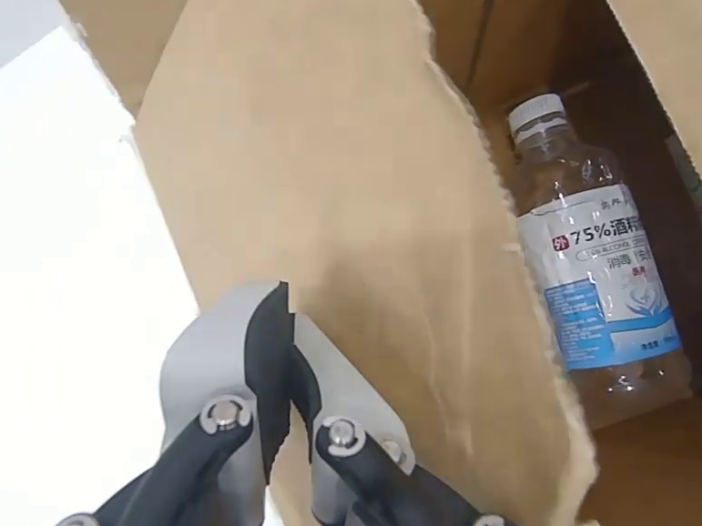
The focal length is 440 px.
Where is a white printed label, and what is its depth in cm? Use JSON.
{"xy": [585, 244], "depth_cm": 22.4}
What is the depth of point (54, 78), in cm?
37.8
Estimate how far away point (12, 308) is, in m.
0.389
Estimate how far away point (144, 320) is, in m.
0.357
